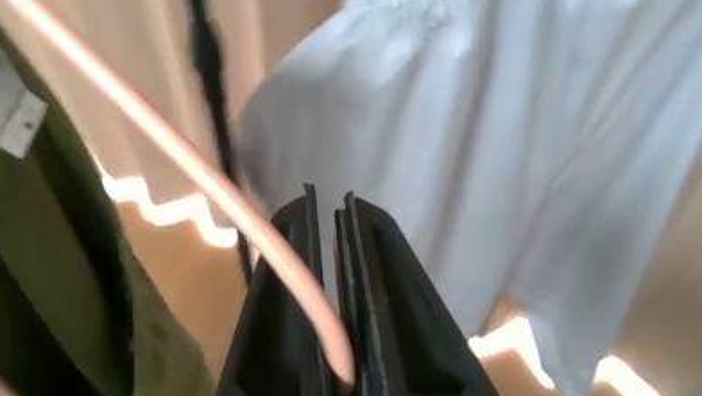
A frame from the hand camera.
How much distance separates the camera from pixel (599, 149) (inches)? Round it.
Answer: Estimated at 20 inches.
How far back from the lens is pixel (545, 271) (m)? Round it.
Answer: Approximately 0.69 metres.
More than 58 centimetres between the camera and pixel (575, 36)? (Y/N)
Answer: N
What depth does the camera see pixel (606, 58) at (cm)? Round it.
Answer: That's 43 centimetres.
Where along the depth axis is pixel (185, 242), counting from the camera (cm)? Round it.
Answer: Around 137 centimetres.
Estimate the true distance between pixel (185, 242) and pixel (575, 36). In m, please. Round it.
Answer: ~1.12 metres
